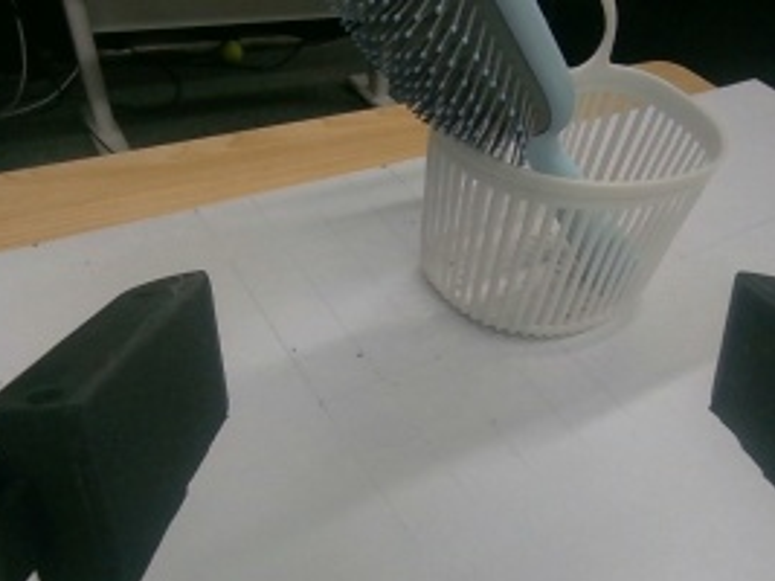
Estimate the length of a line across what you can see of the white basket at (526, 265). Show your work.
Physical span ≈ 15.2 cm
Edges: (473, 318), (624, 67)
Apparent span = sqrt((624 - 473)^2 + (318 - 67)^2) = 293 px
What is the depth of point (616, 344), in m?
0.323
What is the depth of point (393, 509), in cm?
24.1
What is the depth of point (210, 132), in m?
1.595
